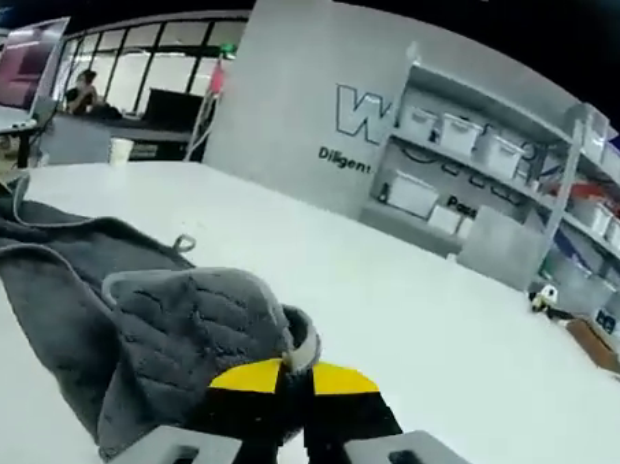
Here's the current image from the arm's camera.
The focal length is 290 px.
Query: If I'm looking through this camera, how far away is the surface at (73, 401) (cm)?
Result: 12.7 centimetres
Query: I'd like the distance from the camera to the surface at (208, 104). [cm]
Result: 251.9 centimetres
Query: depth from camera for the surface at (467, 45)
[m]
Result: 2.082 metres
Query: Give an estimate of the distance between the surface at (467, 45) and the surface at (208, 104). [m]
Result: 2.651 metres
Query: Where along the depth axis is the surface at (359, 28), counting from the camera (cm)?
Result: 233.3 centimetres
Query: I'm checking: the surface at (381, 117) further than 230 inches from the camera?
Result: No
